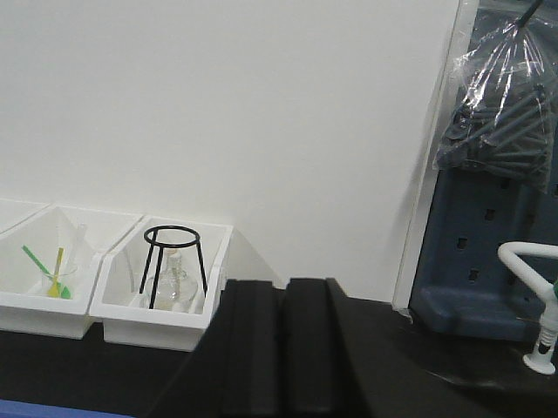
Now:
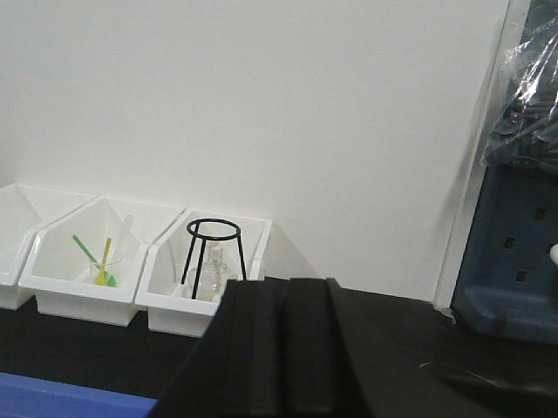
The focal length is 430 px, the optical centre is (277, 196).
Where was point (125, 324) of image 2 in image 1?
[80, 337]
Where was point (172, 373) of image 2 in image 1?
[128, 385]
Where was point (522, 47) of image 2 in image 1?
[469, 55]
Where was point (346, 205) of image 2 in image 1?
[306, 210]
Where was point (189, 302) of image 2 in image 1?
[147, 312]
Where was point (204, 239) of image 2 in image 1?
[162, 246]
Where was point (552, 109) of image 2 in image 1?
[497, 114]
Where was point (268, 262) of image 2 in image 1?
[228, 268]
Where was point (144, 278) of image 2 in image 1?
[98, 288]
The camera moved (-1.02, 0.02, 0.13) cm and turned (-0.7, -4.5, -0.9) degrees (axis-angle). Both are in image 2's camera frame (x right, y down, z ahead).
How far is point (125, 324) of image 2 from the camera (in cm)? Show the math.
In image 1: (80, 337)
Lens distortion: small
Corrected for the turn = (80, 337) rotated by (0.7, 4.5, 0.9) degrees = (118, 324)
Disparity in x = 118 - 125 = -7 px, too small to triangulate
Estimated depth ≈ 60.7 cm
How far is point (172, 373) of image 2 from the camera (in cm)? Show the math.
In image 1: (128, 385)
Lens distortion: small
Corrected for the turn = (128, 385) rotated by (0.7, 4.5, 0.9) degrees = (163, 372)
Disparity in x = 163 - 172 = -9 px, too small to triangulate
Estimated depth ≈ 53.2 cm
